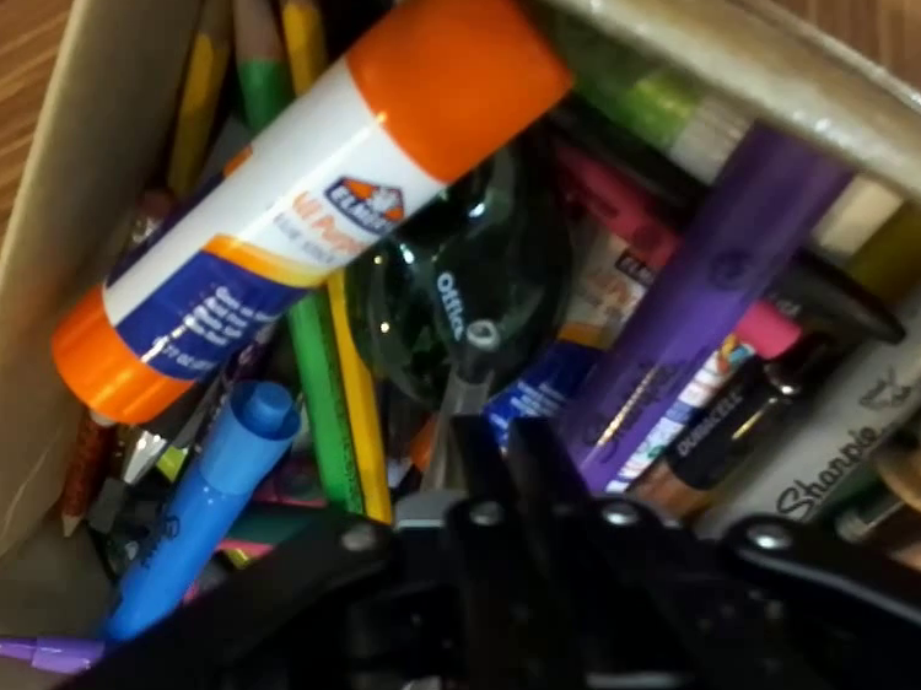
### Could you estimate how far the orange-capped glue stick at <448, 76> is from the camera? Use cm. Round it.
Roughly 13 cm

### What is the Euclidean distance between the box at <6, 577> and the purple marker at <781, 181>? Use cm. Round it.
Roughly 23 cm

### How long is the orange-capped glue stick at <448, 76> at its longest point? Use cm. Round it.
Roughly 10 cm

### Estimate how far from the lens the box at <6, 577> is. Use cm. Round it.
Roughly 26 cm

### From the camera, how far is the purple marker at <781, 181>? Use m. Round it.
Roughly 0.15 m

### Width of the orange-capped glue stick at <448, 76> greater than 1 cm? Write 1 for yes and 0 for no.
1

